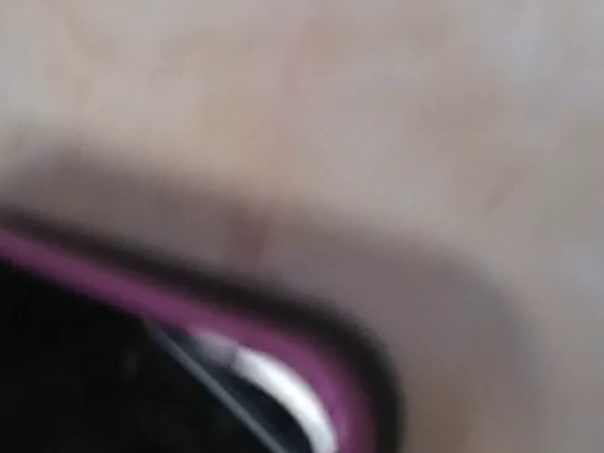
Is it point (34, 112) or point (597, 88) that's farther from the camera? Answer in a sentence. Answer: My answer is point (34, 112).
Does the gap between the lens and point (196, 45) exceed 6.9 cm? (yes/no) Answer: Yes
Give me the depth of point (393, 192). (Unit: cm) Tell me briefly. Answer: 12.4 cm or so.
Estimate the camera's range to point (558, 446). (Unit: cm) Tell me briefly. Answer: 11.9 cm.
what is distance between point (196, 45) and point (61, 10)
(Unit: cm) Tell me briefly. Answer: 2.2 cm
what depth is point (520, 362) at
(Unit: cm) Tell me briefly. Answer: Roughly 12.0 cm from the viewpoint.
